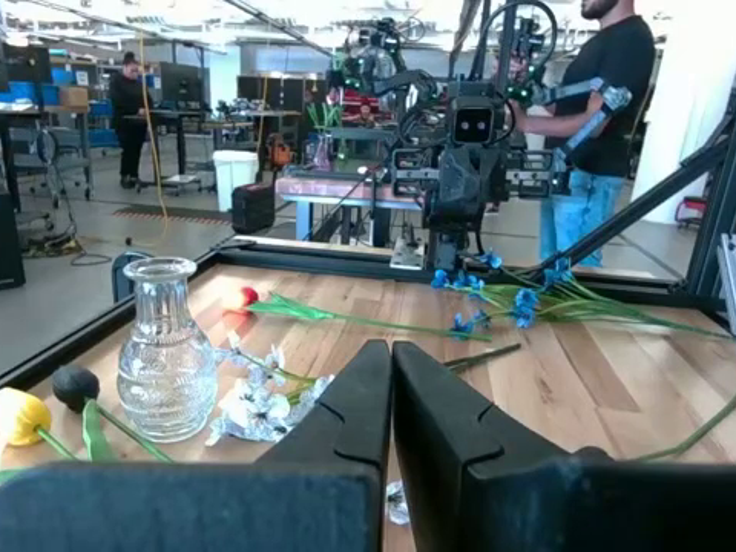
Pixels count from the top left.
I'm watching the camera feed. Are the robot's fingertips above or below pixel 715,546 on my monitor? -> The robot's fingertips appear above pixel 715,546 in the camera image.
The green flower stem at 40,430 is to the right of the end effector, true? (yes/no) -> No
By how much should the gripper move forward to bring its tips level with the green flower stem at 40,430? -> Roughly 8.2 inches.
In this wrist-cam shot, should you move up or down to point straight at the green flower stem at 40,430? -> Head down to aim at the green flower stem at 40,430.
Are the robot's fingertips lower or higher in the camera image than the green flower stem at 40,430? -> The robot's fingertips are higher in the camera image.
